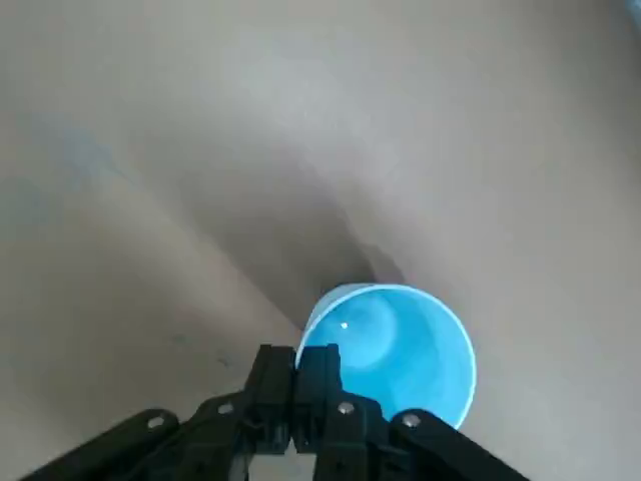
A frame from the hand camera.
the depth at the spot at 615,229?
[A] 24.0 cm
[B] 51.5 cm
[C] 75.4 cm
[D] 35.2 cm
[A] 24.0 cm

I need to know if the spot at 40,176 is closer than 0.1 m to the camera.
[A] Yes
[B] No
[B] No

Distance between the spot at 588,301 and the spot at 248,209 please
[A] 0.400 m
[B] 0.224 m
[B] 0.224 m

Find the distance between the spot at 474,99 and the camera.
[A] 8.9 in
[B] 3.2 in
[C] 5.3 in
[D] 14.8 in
[A] 8.9 in

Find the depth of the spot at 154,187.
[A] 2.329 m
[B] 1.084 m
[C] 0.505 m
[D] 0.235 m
[D] 0.235 m

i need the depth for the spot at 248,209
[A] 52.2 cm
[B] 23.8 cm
[B] 23.8 cm

